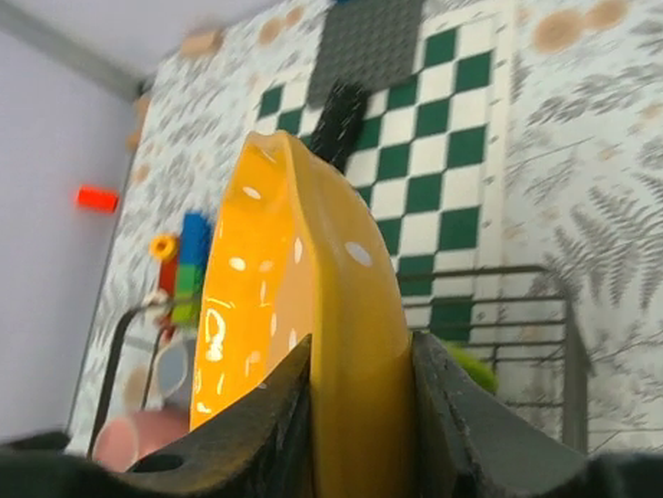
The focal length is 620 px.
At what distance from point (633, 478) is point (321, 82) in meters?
0.658

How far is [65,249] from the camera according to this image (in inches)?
35.00

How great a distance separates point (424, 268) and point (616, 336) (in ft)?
0.535

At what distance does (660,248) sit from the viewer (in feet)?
1.285

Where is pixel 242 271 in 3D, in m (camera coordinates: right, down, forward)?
(-0.032, 0.008, 0.233)

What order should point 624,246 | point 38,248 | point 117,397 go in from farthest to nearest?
point 38,248, point 117,397, point 624,246

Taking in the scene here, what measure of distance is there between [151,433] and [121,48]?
0.647m

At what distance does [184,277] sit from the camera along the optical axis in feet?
2.168

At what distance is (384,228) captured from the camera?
21.55 inches

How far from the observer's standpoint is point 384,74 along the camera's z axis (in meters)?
0.604

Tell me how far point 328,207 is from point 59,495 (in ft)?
0.345

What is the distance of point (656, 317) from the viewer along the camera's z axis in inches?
14.93

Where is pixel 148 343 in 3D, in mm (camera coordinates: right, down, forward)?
(-207, 108, 719)

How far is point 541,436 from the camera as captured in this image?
83 mm

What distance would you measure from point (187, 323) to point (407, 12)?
0.383 m

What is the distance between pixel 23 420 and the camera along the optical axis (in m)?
0.816

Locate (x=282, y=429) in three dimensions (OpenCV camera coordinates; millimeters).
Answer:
(-7, 26, 90)

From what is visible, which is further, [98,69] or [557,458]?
[98,69]

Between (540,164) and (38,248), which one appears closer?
(540,164)

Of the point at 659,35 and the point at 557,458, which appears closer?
the point at 557,458

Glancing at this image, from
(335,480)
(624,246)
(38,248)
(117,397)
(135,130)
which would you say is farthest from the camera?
(135,130)

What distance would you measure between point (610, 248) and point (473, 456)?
15.01 inches

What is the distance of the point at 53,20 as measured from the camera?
0.884 m
